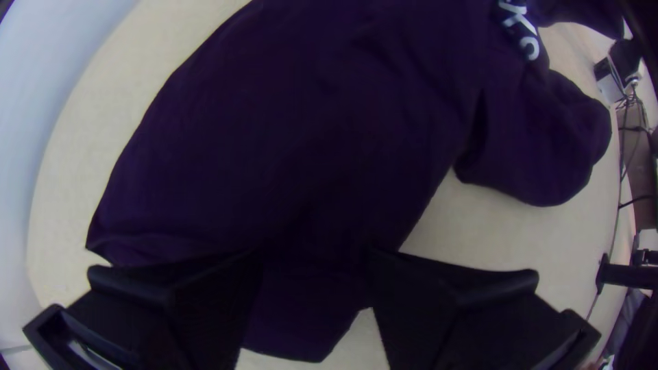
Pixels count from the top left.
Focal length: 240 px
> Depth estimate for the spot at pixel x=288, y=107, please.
Roughly 130 mm.
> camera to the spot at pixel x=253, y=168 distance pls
It's 127 mm away.
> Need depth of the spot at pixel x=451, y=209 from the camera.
Maybe 133 mm.
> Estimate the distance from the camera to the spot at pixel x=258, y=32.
I'd say 136 mm.
